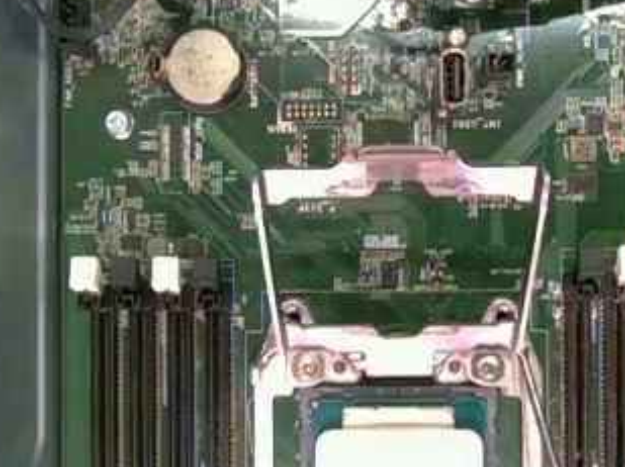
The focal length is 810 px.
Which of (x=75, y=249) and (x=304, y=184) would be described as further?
(x=75, y=249)

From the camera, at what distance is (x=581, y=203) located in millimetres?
209

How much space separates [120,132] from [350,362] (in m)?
0.087

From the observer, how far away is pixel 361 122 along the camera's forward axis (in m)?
0.214

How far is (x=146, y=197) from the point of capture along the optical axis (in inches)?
8.61

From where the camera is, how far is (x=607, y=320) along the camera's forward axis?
20.4 centimetres

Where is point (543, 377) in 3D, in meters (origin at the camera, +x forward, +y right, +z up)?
(0.207, 0.060, -0.038)

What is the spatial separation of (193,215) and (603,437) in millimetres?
123

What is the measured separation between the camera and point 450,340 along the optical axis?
0.207 m

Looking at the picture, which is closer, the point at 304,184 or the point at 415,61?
the point at 304,184

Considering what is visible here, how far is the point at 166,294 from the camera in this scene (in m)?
0.207

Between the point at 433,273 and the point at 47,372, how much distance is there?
0.344 ft

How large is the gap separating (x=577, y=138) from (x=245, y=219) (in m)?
0.090

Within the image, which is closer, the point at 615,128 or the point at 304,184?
the point at 304,184

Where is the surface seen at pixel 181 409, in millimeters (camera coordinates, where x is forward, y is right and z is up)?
(214, -35, -46)

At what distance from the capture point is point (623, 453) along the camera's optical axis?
0.667 feet

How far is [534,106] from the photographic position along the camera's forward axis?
0.210 meters

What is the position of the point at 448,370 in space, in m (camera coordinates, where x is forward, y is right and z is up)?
(0.206, 0.035, -0.035)

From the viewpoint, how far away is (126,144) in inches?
8.64

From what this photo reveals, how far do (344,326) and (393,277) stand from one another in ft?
0.059

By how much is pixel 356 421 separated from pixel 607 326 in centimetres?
6.9
